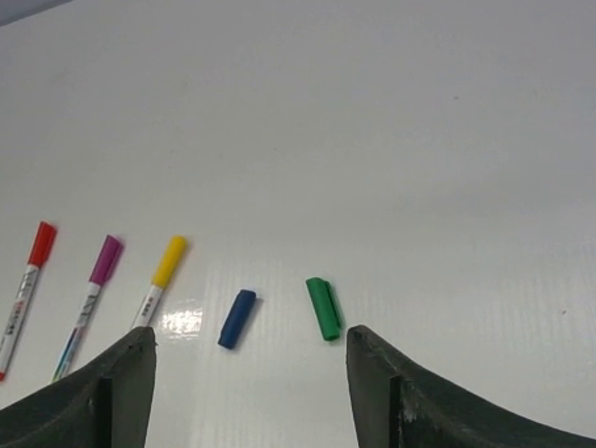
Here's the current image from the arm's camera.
How far is the yellow cap located at (176,246) beyond where the jaws currently end, along the gripper axis?
18.6 cm
Fingertips: closer than 40 cm to the green cap located at (319,289)?
yes
Is the blue cap located at (243,302) within a radius of 30 cm around the gripper fingertips?
yes
